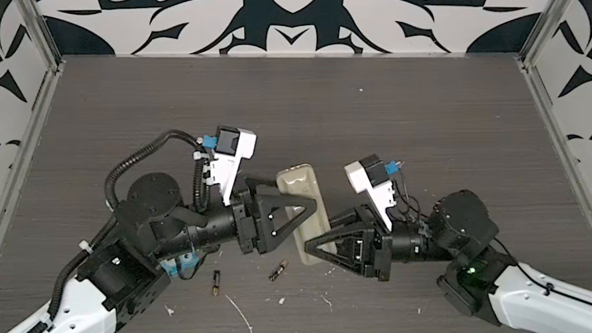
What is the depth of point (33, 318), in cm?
49.7
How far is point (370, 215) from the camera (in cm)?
65.7
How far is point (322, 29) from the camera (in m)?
1.229
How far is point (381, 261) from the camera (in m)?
0.612
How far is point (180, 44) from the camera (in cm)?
124.4
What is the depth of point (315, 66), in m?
1.273
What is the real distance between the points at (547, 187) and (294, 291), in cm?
56.0
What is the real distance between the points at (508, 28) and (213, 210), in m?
0.935
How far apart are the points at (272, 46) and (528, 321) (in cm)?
84.8
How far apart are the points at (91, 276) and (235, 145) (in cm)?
21.3
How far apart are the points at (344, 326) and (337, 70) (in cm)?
60.6
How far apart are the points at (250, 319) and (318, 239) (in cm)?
29.5
